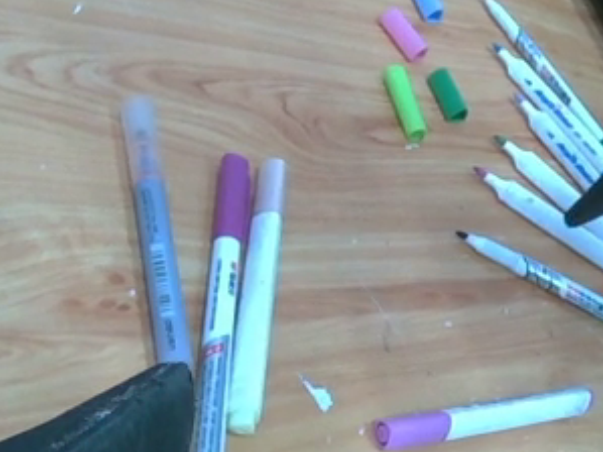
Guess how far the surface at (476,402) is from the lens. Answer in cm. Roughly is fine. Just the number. 33
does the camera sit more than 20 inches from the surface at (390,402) No
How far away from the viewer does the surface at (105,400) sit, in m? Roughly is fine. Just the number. 0.13
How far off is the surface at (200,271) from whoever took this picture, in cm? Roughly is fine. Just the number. 31
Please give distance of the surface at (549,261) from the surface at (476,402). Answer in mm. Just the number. 112
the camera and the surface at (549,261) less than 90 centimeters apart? Yes
